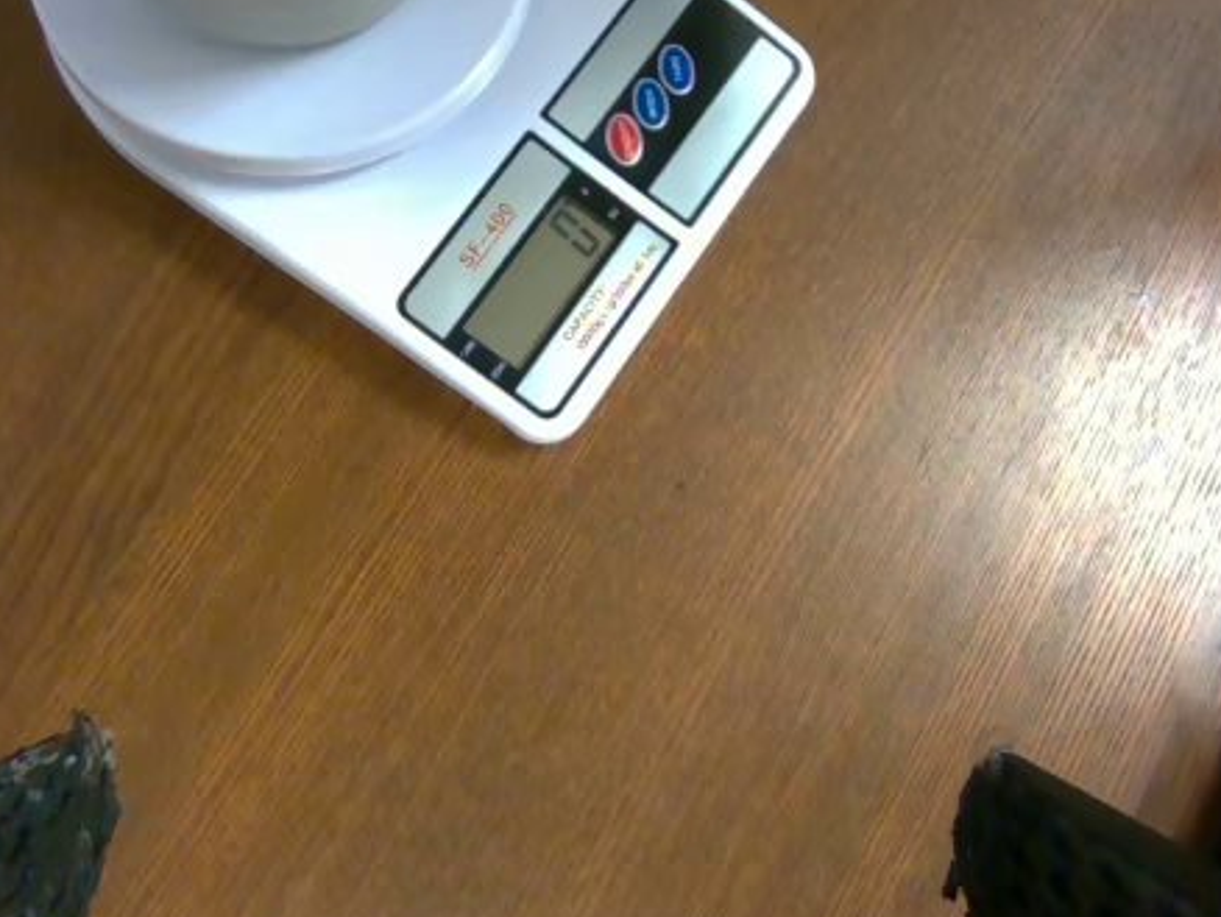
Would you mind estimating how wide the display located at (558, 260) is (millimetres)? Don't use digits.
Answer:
Twenty millimetres.
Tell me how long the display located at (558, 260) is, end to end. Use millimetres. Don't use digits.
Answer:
Fifty millimetres.
